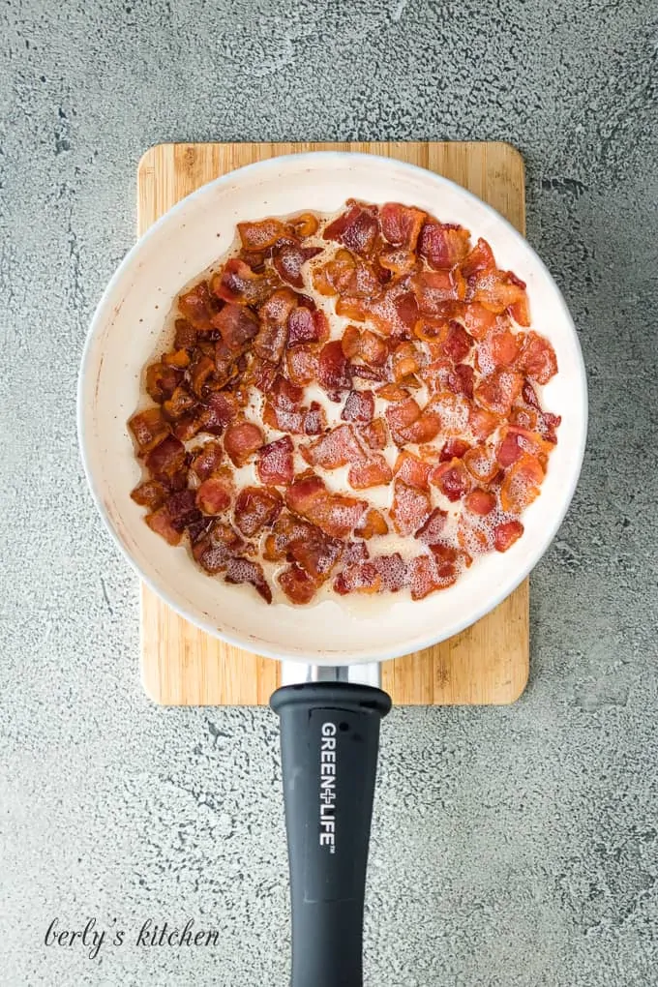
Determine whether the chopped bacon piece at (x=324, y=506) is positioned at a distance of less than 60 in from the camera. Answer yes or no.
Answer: Yes.
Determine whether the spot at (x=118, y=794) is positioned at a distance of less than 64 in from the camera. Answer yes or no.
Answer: Yes.
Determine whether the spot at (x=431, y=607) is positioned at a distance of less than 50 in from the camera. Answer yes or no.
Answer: Yes.
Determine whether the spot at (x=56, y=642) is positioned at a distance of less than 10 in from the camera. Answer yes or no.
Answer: No.
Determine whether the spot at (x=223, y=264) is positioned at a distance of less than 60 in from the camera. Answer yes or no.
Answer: Yes.
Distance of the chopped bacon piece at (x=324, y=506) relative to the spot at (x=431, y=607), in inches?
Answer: The distance is about 2.9 in.
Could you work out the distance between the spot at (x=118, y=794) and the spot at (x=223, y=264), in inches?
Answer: Roughly 11.4 in in a straight line.
